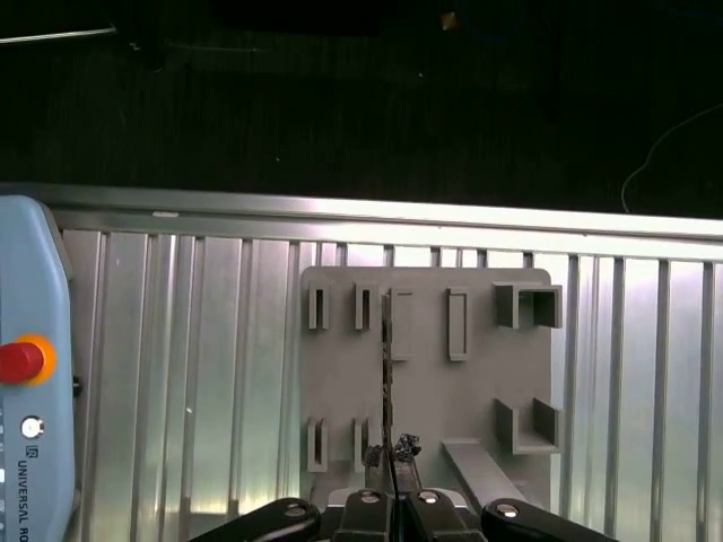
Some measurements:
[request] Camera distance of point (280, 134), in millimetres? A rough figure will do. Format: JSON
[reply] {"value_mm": 1150}
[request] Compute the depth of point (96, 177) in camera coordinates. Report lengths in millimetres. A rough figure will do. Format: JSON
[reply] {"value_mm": 1140}
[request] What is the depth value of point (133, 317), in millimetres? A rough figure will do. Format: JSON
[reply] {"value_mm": 369}
